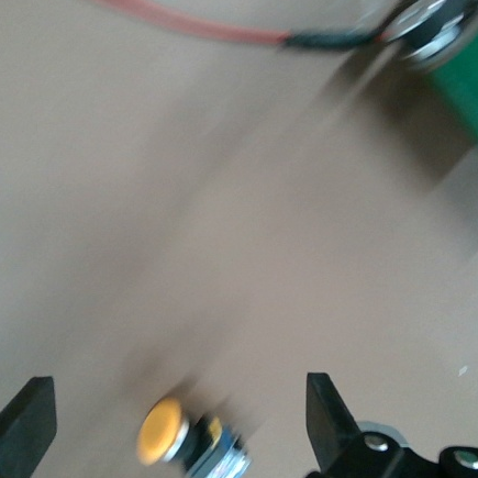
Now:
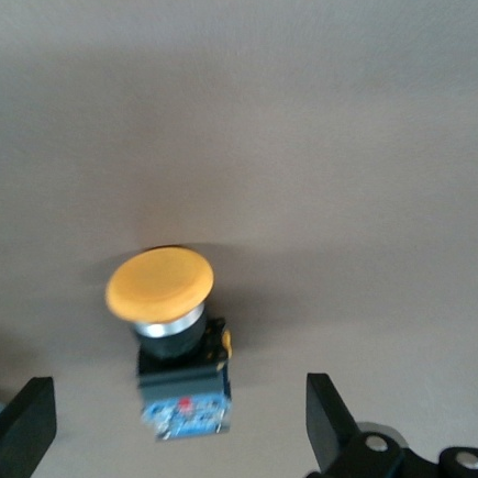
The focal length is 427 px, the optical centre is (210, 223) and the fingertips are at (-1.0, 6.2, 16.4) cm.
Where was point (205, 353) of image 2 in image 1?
[205, 442]
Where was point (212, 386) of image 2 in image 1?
[220, 454]
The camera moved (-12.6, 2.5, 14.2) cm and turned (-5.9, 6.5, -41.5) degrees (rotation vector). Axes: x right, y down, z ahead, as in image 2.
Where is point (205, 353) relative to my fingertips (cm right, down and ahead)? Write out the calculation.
Match in image 1: (205, 442)
Lens distortion: small
With the camera's turn undone = (205, 442) rotated by (5.9, -6.5, 41.5) degrees = (34, 324)
Parallax in x = 34 - 205 = -171 px
Pixels from centre = 34 - 210 = -176 px
Depth = (focal length · move right - pixels from centre · move ahead) / parallax = (427 · (-12.6) - (-176) · 14.2) / (-171) = (-5380.2 - (-2499.2)) / (-171) = -2881 / (-171) = 16.8 cm
Right of the camera = (x - centre x) · depth / focal length = (205 - 210) · 16.8 / 427 = -0.2 cm
Down from the camera = (y - centre y) · depth / focal length = (353 - 223) · 16.8 / 427 = 5.1 cm
Offset = (right, down, depth) - fingertips = (-0.2, 5.1, 16.8) - (-1.0, 6.2, 16.4) = (0.8, -1.1, 0.4) cm
Between the fingers? maybe
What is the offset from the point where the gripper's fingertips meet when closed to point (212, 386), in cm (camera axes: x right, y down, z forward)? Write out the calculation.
Match in image 1: (220, 454)
Lens distortion: small
With the camera's turn undone = (220, 454) rotated by (5.9, -6.5, 41.5) degrees = (38, 342)
Parallax in x = 38 - 212 = -174 px
Pixels from centre = 38 - 210 = -172 px
Depth = (focal length · move right - pixels from centre · move ahead) / parallax = (427 · (-12.6) - (-172) · 14.2) / (-174) = (-5380.2 - (-2442.4)) / (-174) = -2937.8 / (-174) = 16.9 cm
Right of the camera = (x - centre x) · depth / focal length = (212 - 210) · 16.9 / 427 = 0.1 cm
Down from the camera = (y - centre y) · depth / focal length = (386 - 223) · 16.9 / 427 = 6.5 cm
Offset = (right, down, depth) - fingertips = (0.1, 6.5, 16.9) - (-1.0, 6.2, 16.4) = (1.1, 0.3, 0.5) cm
Between the fingers? yes
